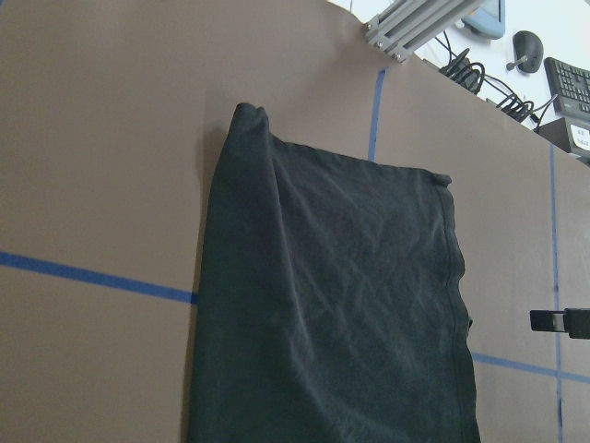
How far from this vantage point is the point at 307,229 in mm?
454

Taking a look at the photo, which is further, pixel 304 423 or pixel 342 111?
pixel 342 111

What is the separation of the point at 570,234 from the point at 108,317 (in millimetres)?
740

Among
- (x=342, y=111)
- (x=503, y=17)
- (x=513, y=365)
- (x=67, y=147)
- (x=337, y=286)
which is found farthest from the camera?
(x=503, y=17)

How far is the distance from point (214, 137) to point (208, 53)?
9.1 cm

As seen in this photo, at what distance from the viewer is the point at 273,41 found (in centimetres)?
48.4

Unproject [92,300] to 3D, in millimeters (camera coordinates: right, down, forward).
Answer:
(-159, 60, 336)

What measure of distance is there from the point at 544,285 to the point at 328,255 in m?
0.413

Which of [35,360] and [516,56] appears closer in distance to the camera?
[35,360]

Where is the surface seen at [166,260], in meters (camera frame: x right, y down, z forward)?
(-0.112, 0.032, 0.373)

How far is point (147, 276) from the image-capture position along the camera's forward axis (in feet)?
1.186

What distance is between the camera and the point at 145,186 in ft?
1.237

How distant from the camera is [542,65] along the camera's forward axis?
1.021 meters

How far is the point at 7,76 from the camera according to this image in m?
0.338

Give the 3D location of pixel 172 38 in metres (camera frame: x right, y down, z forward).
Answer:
(-0.120, -0.182, 0.419)

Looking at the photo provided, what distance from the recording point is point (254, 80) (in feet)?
1.510

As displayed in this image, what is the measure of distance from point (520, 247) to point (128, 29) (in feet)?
1.971

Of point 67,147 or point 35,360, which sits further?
point 67,147

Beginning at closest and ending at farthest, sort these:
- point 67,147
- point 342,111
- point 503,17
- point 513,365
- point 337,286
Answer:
point 67,147 → point 337,286 → point 342,111 → point 513,365 → point 503,17

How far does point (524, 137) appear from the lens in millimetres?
722

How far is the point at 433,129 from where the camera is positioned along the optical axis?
0.600 m

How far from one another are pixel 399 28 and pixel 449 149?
0.599 feet

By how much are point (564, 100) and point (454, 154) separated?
0.597 metres
